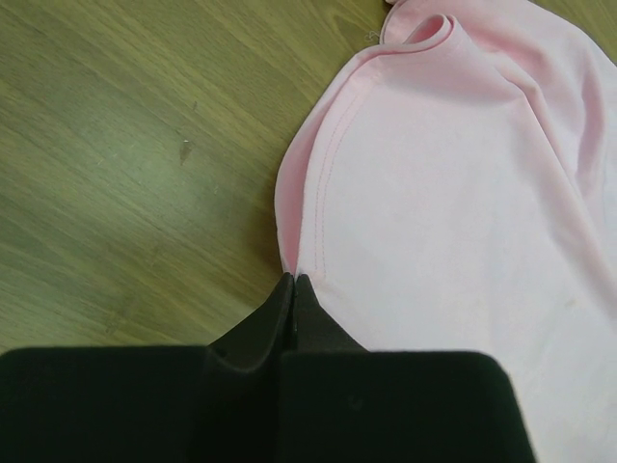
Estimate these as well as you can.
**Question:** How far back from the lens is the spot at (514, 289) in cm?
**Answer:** ~30.8 cm

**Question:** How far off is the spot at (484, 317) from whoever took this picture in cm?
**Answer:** ~29.6 cm

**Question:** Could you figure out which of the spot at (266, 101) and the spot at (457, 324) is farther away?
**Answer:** The spot at (457, 324)

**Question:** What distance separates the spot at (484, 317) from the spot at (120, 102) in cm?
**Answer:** ~28.9 cm

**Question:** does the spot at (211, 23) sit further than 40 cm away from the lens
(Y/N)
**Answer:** N

